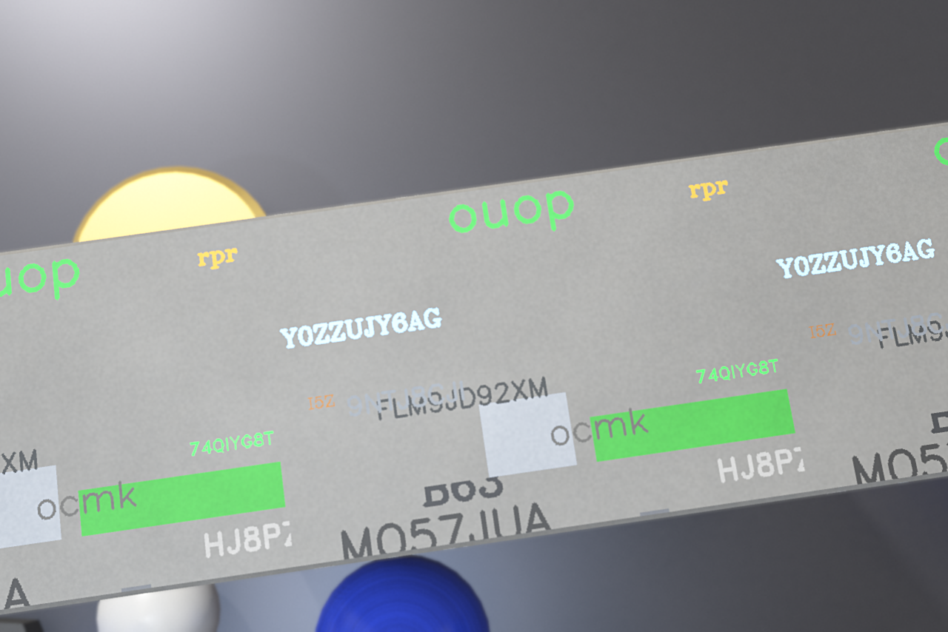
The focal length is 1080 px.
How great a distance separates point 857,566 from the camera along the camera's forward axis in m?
0.446

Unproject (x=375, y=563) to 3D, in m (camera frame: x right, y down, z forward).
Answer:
(-0.037, 0.092, 0.404)

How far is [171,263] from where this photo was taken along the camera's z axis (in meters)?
0.179

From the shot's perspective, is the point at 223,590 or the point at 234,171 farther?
the point at 234,171

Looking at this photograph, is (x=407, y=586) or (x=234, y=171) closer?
(x=407, y=586)

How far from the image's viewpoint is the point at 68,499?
17.2cm

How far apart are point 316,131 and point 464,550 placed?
192 millimetres

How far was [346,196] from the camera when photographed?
0.472 meters

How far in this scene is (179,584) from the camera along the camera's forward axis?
170 millimetres

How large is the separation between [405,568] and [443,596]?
0.018 m

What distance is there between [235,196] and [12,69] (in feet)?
0.438

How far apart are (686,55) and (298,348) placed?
1.158 feet

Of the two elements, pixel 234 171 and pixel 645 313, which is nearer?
pixel 645 313

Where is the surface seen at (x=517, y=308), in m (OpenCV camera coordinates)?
(0.007, -0.001, 0.178)

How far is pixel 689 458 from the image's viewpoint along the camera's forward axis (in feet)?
0.569

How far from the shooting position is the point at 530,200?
0.593ft

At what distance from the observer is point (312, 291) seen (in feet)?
0.584

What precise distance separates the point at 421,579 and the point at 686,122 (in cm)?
23.0

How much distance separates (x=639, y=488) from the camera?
6.80 inches

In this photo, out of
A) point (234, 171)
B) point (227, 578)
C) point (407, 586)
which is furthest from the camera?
point (234, 171)

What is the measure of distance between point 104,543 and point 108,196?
293 mm

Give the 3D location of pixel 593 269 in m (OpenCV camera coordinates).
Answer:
(0.020, -0.008, 0.179)

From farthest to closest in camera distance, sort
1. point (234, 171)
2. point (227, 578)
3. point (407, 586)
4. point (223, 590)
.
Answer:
point (234, 171)
point (223, 590)
point (407, 586)
point (227, 578)
